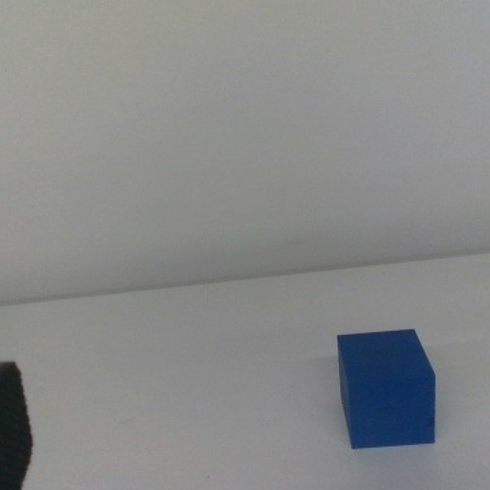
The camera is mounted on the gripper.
Question: In the real world, how wide is the blue cube in centimetres?
Answer: That'd be about 5.2 cm.

Question: From this vantage point, how far off is the blue cube in centimetres?
Answer: Depth: 35.3 cm.

